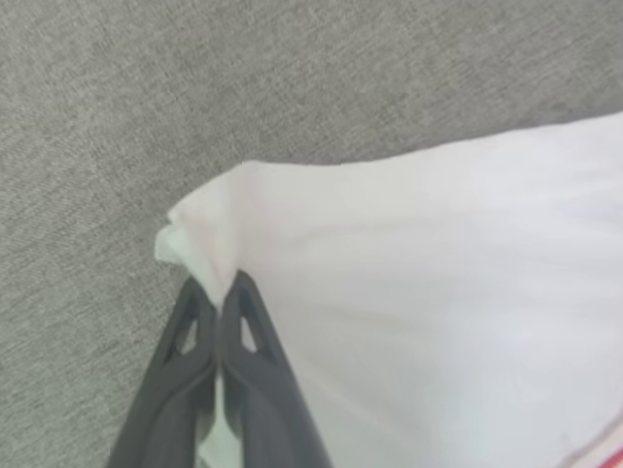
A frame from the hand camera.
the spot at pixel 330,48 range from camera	0.128m
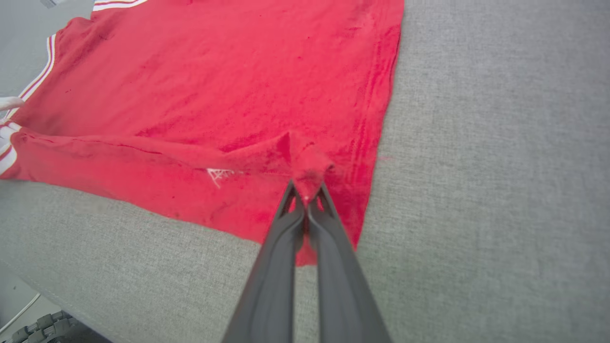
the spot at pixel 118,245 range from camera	0.178m
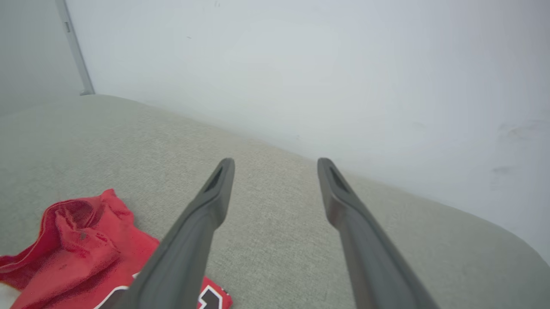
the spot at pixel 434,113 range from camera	0.458m
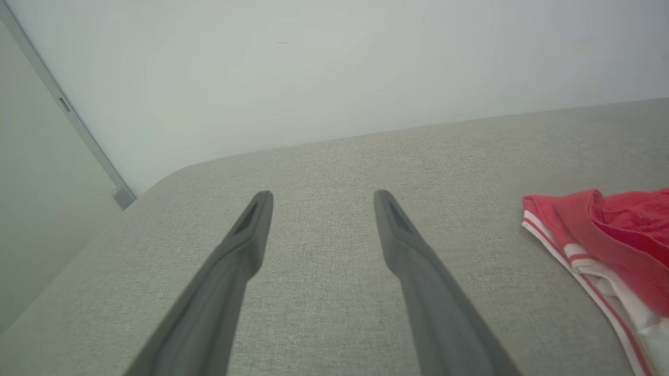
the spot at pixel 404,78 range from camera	0.579m
